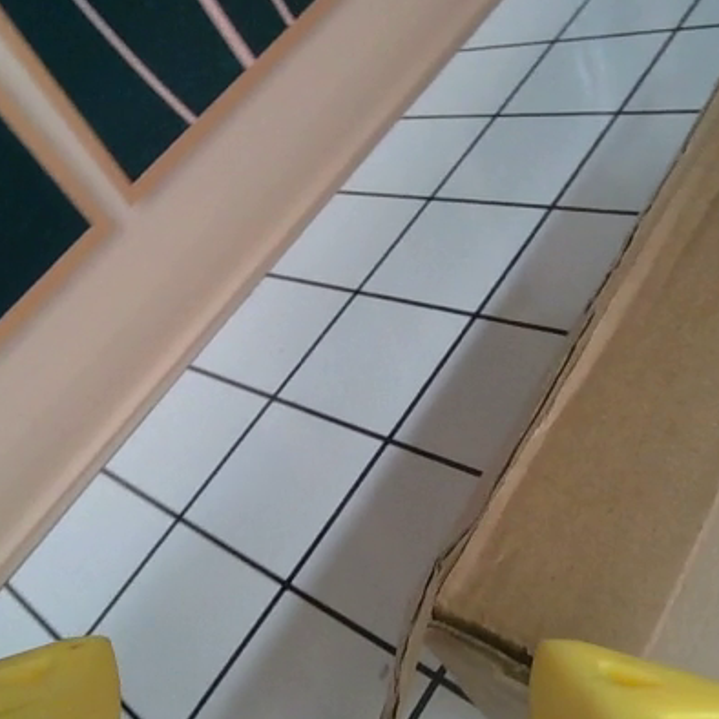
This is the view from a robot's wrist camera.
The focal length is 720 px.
the plain brown corrugated cardboard box at <666, 513> horizontal offset from tool tip: 7.3 cm to the right
the plain brown corrugated cardboard box at <666, 513> z-depth: 15.2 cm
